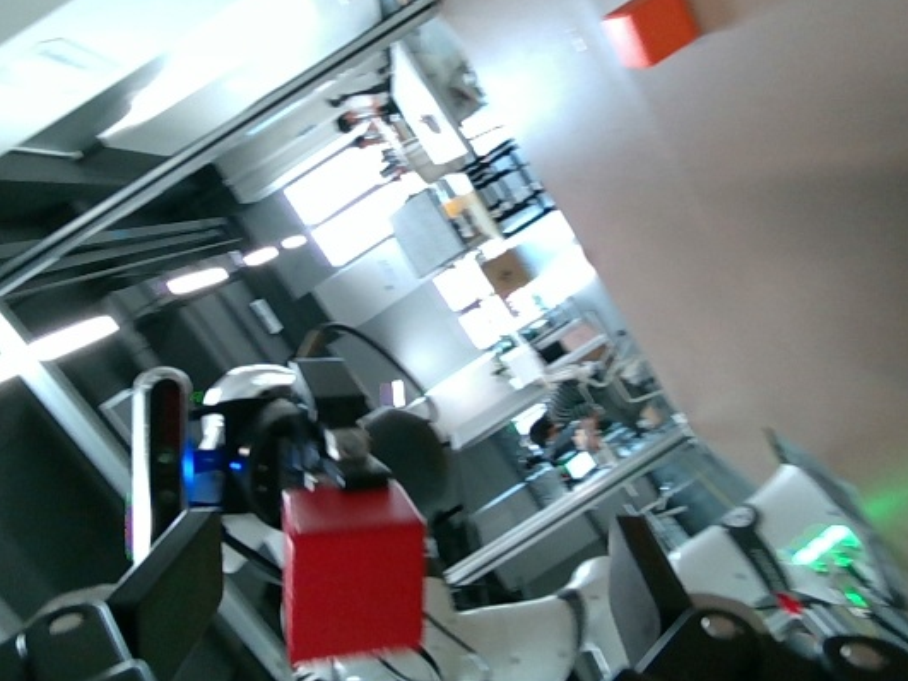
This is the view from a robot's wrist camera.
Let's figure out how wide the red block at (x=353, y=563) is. 63 mm
